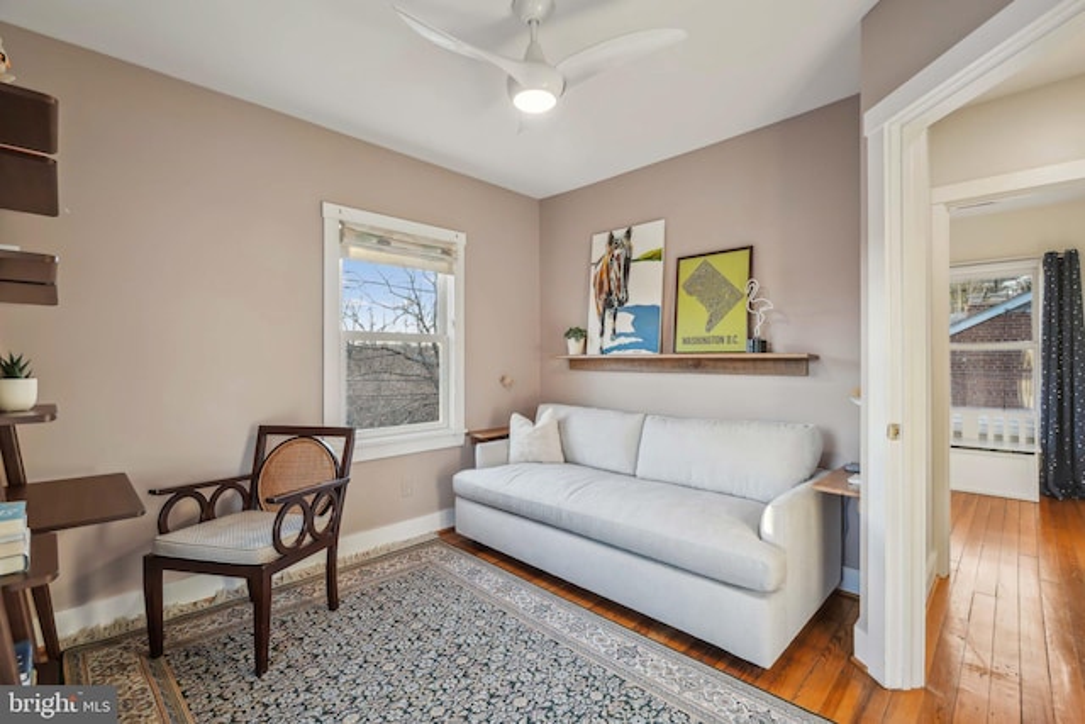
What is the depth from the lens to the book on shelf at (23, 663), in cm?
142.6
